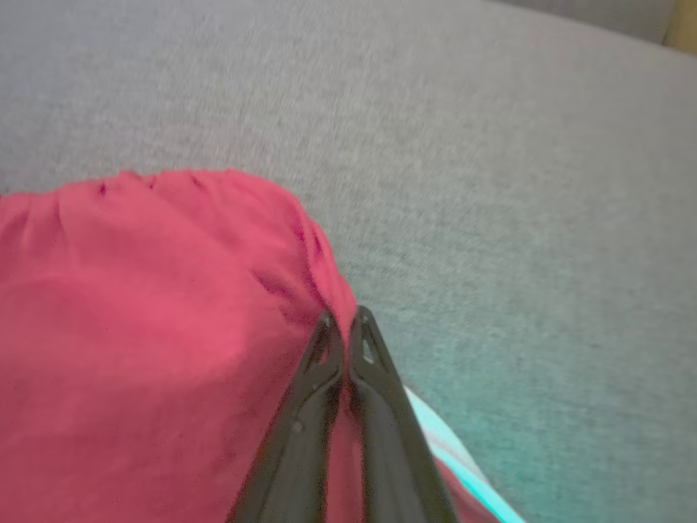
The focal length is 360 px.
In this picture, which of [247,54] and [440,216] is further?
[247,54]

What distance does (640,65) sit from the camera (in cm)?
18.7

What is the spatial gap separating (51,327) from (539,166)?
18.2 centimetres

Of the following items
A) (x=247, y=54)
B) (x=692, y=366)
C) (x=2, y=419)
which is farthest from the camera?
(x=247, y=54)

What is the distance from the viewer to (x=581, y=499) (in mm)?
98

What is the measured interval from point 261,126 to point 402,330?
3.72 inches

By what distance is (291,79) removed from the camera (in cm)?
15.5

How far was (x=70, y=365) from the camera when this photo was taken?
0.330ft

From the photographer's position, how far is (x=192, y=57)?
15.6 centimetres

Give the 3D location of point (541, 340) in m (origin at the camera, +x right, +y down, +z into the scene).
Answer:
(0.063, 0.026, 0.115)

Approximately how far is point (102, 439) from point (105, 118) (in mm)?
115

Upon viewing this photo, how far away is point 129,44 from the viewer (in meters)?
0.16

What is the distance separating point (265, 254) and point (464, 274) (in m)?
0.07

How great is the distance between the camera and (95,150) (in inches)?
5.17

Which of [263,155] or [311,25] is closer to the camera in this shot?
[263,155]

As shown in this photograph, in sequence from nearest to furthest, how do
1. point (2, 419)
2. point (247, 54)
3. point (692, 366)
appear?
point (2, 419) < point (692, 366) < point (247, 54)

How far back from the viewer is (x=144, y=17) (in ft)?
0.55

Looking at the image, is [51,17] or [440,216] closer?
[440,216]

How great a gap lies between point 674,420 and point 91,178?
21.4 cm

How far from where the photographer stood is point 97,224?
0.12 metres

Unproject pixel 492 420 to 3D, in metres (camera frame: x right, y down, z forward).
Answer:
(0.043, 0.048, 0.104)

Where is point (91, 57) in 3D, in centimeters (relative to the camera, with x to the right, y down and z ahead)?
(-10.8, -8.6, 15.2)
